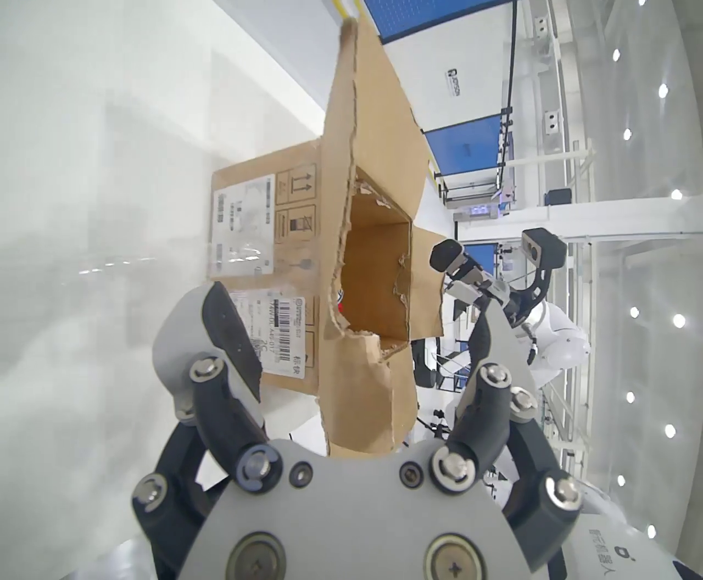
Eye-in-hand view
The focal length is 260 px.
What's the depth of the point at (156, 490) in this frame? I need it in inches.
Depth: 2.5 in.
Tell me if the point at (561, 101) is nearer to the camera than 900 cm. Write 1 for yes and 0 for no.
1
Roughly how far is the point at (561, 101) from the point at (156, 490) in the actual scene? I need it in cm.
Approximately 710.0 cm.
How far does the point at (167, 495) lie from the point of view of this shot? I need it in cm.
Somewhere near 6.1 cm.
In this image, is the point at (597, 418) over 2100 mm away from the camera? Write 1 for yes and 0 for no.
1
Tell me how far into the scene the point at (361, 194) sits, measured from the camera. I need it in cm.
Somewhere near 35.2 cm.
